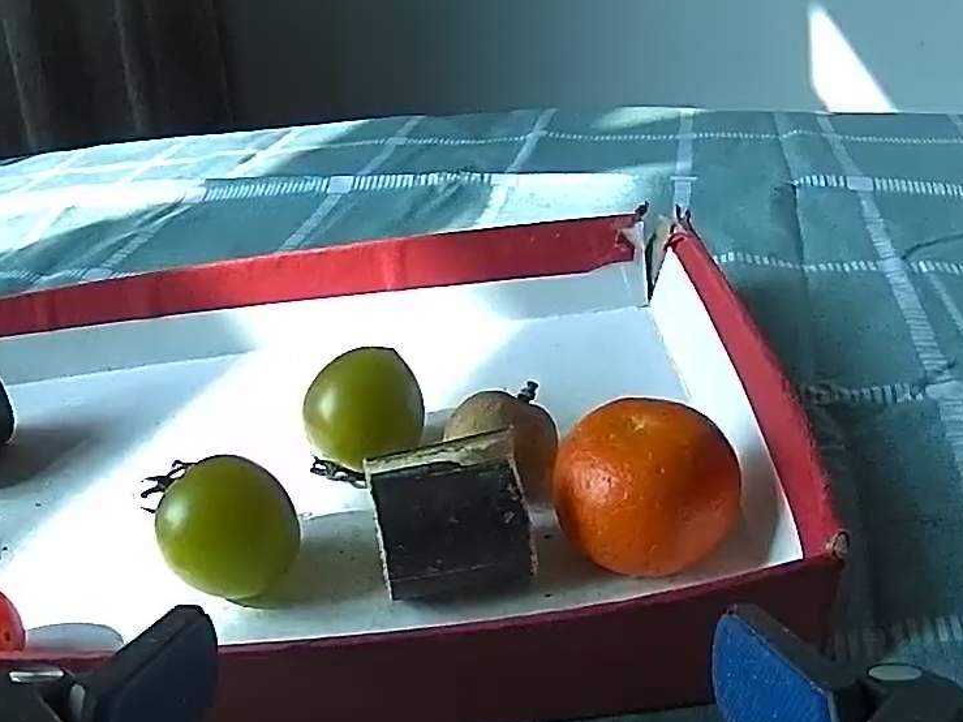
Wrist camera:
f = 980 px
Operator: check: width of the green tomato at (227, 528) < 2 centimetres?
Robot: No.
Operator: Which is farther out, the red-walled tray or the green tomato at (227, 528)?
Robot: The red-walled tray.
Operator: Not the pixel distance, the real one: how far is the green tomato at (227, 528) from the red-walled tray at (125, 374)? [centimetres]
Robot: ~14.7 centimetres.
